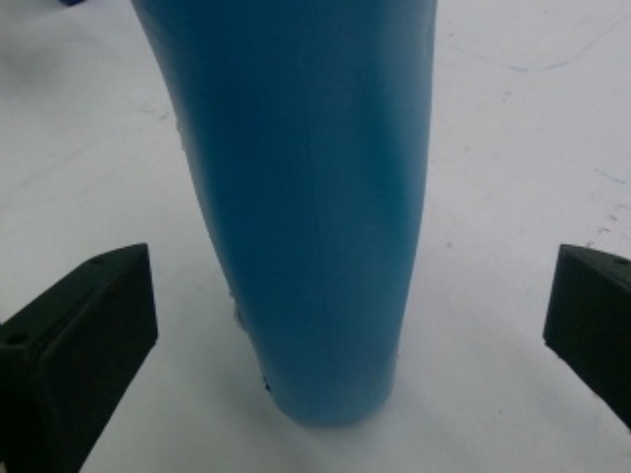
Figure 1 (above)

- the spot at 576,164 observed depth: 21 cm
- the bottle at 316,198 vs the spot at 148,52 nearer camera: the bottle at 316,198
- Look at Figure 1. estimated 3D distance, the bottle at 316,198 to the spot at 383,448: 11 cm
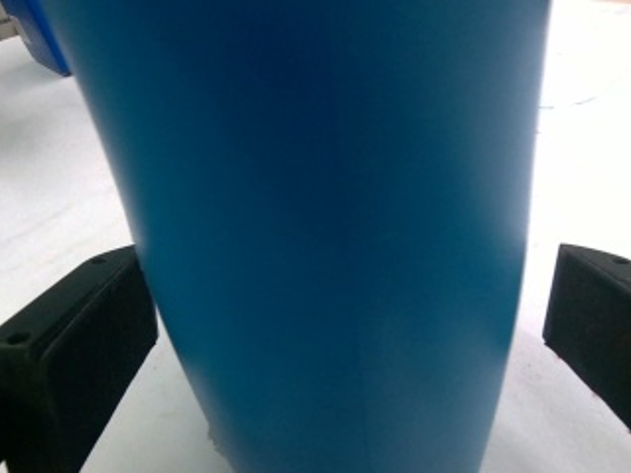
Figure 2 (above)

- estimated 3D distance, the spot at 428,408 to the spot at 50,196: 25 cm
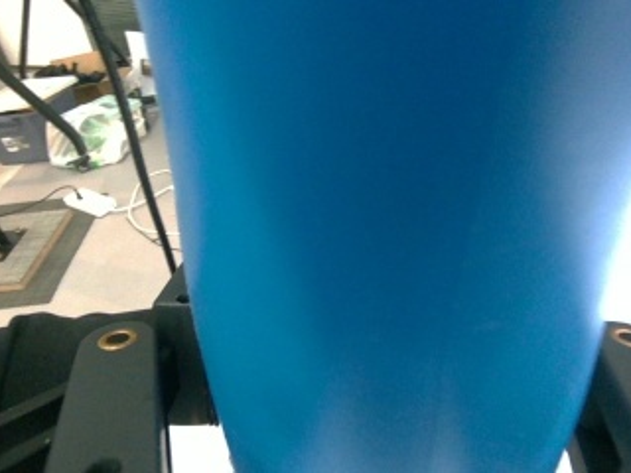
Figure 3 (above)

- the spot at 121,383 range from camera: 6 cm
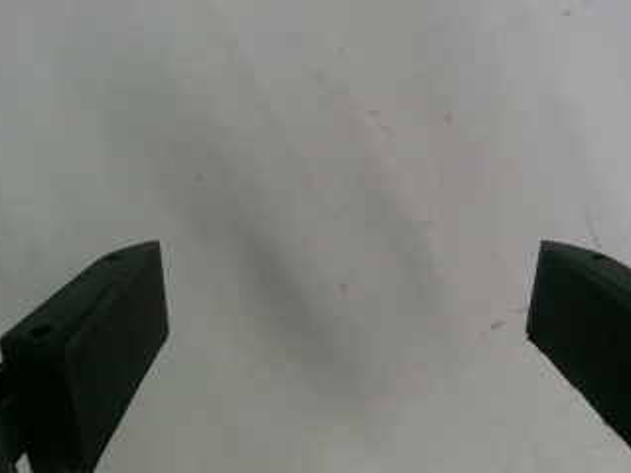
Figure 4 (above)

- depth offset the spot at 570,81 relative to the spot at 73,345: 8 cm
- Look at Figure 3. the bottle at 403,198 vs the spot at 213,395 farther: the spot at 213,395
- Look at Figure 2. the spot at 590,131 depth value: 22 cm
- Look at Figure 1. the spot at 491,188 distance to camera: 21 cm
